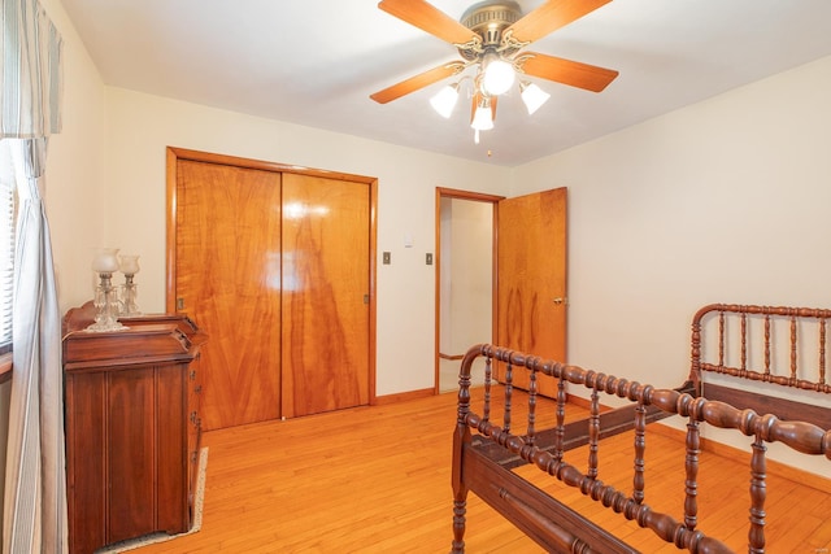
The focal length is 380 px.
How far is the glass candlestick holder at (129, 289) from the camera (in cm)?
206.5
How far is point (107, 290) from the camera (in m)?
1.67
